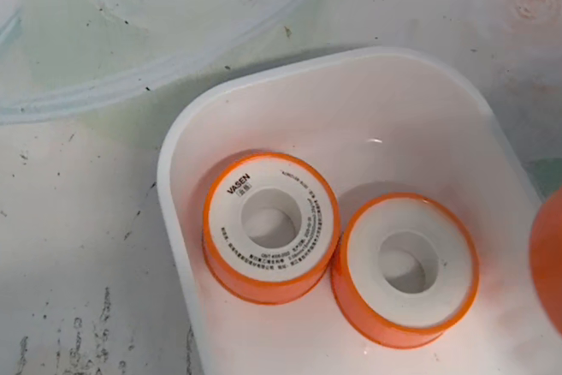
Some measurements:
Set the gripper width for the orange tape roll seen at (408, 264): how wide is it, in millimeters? About 70 millimeters across.
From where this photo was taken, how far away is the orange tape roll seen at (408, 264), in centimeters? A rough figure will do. Depth: 30 centimeters.
